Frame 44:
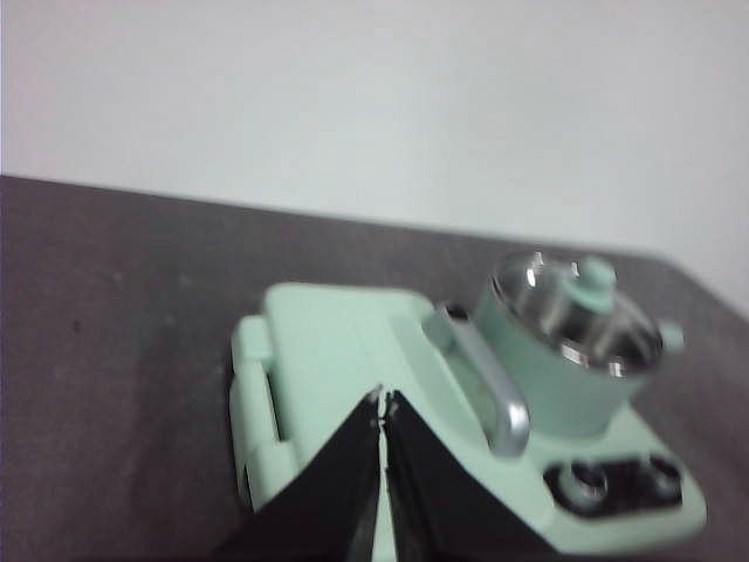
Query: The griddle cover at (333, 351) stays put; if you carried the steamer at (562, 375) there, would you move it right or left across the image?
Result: Left
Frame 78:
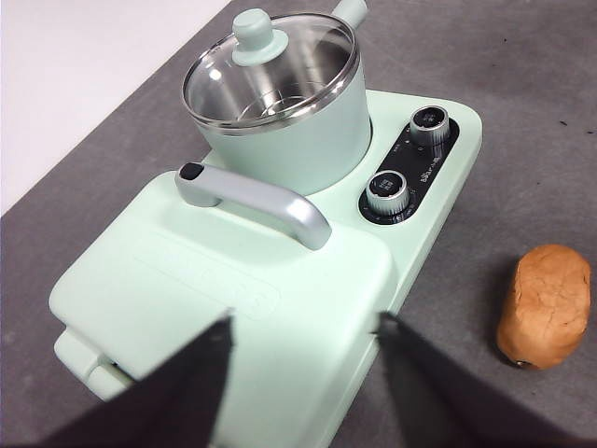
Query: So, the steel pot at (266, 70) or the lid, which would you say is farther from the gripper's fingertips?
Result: The lid
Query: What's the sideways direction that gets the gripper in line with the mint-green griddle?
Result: Left
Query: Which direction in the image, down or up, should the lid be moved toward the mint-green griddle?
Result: Down
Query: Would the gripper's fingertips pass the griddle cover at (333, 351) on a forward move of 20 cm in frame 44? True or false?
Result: False
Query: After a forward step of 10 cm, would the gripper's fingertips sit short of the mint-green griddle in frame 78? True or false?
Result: True
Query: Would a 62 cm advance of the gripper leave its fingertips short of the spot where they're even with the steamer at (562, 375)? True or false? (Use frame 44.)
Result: False
